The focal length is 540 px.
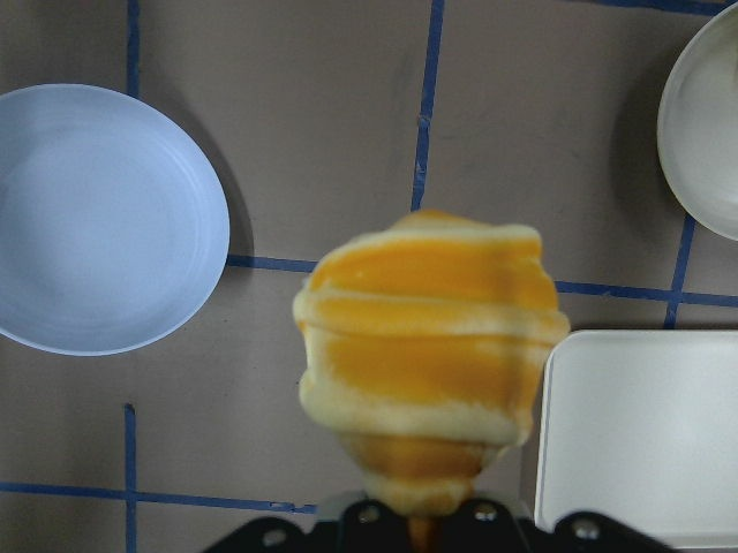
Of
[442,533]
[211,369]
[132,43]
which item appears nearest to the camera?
[442,533]

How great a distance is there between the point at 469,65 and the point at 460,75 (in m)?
0.011

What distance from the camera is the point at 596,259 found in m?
0.470

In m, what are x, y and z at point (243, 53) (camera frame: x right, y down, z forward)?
(-0.103, -0.181, 0.435)

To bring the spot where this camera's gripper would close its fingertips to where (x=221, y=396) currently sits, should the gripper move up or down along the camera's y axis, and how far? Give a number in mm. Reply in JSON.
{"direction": "down", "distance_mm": 53}

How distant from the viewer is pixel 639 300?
18.78 inches

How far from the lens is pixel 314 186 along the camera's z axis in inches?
17.97

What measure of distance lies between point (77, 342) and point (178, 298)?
8.8 cm

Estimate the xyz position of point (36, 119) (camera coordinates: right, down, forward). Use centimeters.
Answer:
(-26.9, -12.6, 42.8)

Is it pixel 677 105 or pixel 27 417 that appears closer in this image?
pixel 677 105

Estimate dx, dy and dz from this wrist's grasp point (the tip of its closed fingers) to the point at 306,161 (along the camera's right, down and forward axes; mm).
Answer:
(-67, -155, 292)

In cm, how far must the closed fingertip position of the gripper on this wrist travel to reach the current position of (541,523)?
42.4

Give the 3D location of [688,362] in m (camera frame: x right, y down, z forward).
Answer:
(0.289, 0.078, 0.487)

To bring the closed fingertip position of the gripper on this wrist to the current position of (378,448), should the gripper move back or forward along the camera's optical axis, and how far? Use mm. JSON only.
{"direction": "back", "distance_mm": 31}

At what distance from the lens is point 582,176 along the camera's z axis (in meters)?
0.456

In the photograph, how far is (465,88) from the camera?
0.442m

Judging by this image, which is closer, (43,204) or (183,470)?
(43,204)

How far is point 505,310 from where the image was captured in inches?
5.23

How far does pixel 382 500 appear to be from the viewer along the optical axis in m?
0.123

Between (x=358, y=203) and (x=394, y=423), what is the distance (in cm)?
34.7

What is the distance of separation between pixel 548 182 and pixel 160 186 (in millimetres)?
329

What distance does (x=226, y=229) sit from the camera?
17.69 inches

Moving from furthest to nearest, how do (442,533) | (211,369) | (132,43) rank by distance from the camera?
(211,369) > (132,43) > (442,533)

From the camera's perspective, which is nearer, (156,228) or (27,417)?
(156,228)

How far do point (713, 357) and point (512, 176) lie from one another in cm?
25.0

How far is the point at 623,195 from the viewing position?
0.459 meters

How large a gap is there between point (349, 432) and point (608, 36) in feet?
1.413
